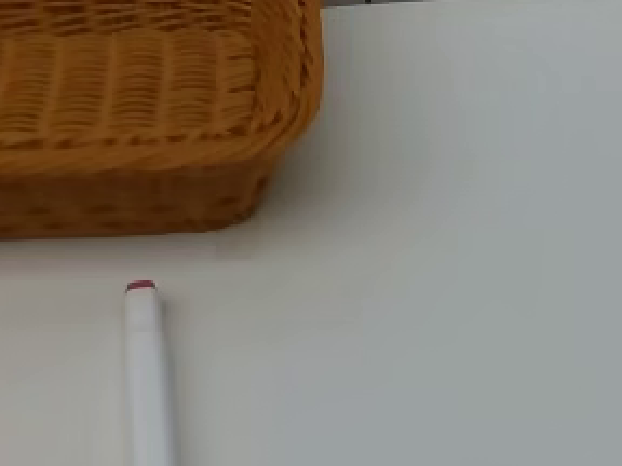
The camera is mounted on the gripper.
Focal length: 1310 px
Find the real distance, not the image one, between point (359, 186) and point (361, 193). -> Just about 0.005 meters.
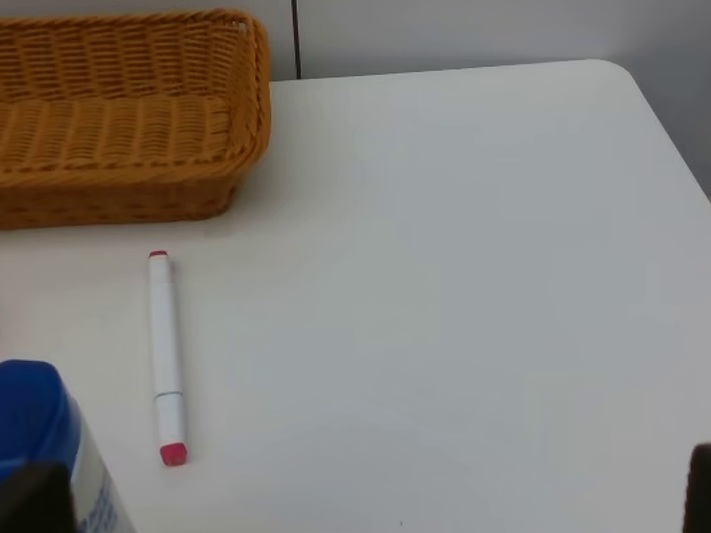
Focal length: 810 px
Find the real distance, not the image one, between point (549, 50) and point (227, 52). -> Just about 0.273 meters.
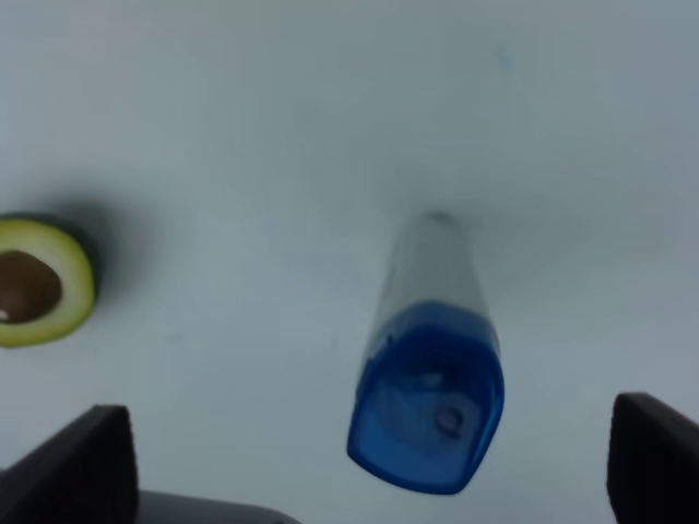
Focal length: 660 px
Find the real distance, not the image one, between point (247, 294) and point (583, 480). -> Just about 0.195 meters.
